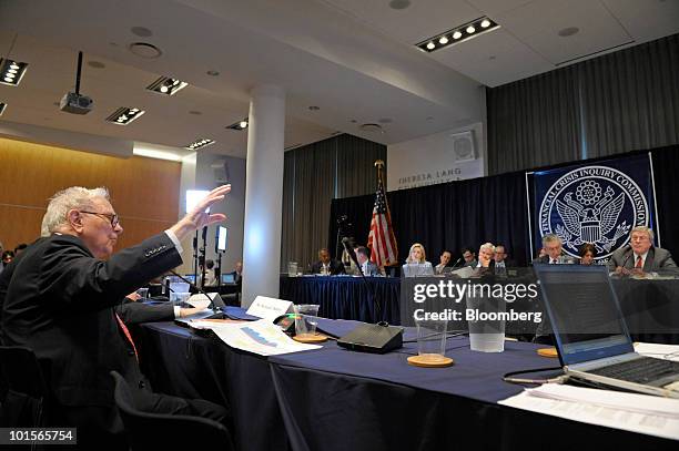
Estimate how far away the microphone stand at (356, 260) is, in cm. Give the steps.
Edge pixels: (349, 237), (387, 325)
Physical size: about 33.6 cm
Size in pixels = sqrt((387 - 349)^2 + (325 - 237)^2) = 96 px
Focal length: about 430 px
Depth = focal length * physical size / size in pixels = 430 * 33.6 / 96 = 150.5 cm
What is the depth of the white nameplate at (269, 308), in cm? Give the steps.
Edge pixels: (245, 313), (293, 303)
Physical size: about 20.1 cm
Size in pixels = sqrt((293 - 245)^2 + (313 - 303)^2) = 49 px
Depth = focal length * physical size / size in pixels = 430 * 20.1 / 49 = 176.4 cm
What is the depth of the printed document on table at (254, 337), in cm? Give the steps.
Edge pixels: (187, 323), (321, 346)
Physical size: about 40.8 cm
Size in pixels = sqrt((321 - 187)^2 + (346 - 323)^2) = 136 px
Depth = focal length * physical size / size in pixels = 430 * 40.8 / 136 = 129.0 cm
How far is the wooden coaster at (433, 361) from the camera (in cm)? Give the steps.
Edge pixels: (407, 361), (453, 361)
Physical size: about 10.5 cm
Size in pixels = 453 - 407 = 46 px
Depth = focal length * physical size / size in pixels = 430 * 10.5 / 46 = 98.2 cm
